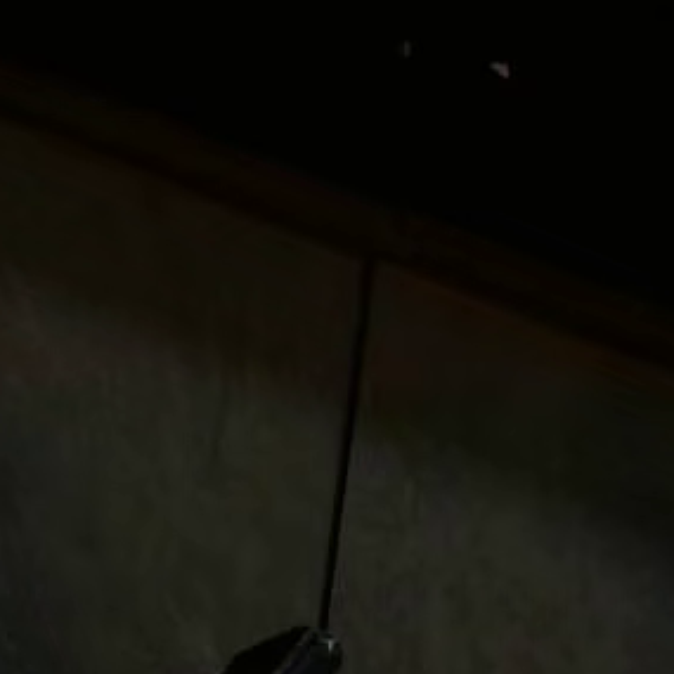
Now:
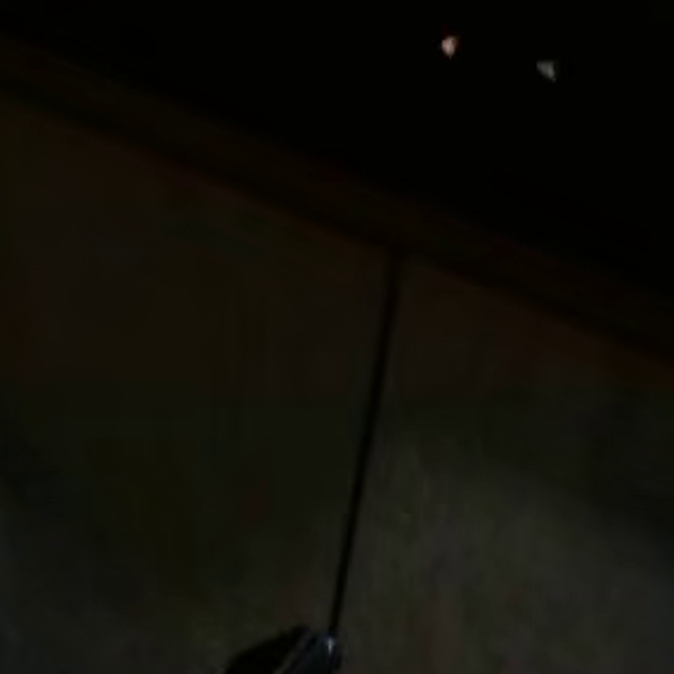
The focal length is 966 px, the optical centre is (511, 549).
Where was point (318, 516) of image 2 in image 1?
[303, 522]
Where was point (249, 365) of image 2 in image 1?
[230, 373]
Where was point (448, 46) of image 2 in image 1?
[404, 49]
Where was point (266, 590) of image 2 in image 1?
[255, 597]
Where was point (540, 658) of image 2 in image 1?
[527, 658]
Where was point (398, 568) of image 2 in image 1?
[384, 572]
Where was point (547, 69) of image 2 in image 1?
[501, 70]
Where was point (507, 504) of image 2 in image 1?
[488, 505]
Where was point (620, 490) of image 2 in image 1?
[599, 488]
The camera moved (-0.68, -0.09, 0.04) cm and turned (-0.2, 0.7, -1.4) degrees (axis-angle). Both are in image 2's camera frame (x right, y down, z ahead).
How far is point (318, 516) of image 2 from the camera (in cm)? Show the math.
Same point in image 1: (303, 522)
Lens distortion: small
Corrected for the turn = (303, 522) rotated by (0.2, -0.7, 1.4) degrees = (291, 513)
Parallax in x = 291 - 318 = -27 px
Pixels from centre = 291 - 511 = -220 px
Depth = (focal length · move right - pixels from centre · move ahead) / parallax = (966 · (-0.68) - (-220) · 0.04) / (-27) = (-656.88 - (-8.8)) / (-27) = -648.08 / (-27) = 24.0 cm
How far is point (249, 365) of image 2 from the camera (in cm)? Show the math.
Same point in image 1: (230, 373)
Lens distortion: small
Corrected for the turn = (230, 373) rotated by (0.2, -0.7, 1.4) degrees = (221, 362)
Parallax in x = 221 - 249 = -28 px
Pixels from centre = 221 - 511 = -290 px
Depth = (focal length · move right - pixels from centre · move ahead) / parallax = (966 · (-0.68) - (-290) · 0.04) / (-28) = (-656.88 - (-11.6)) / (-28) = -645.28 / (-28) = 23.0 cm
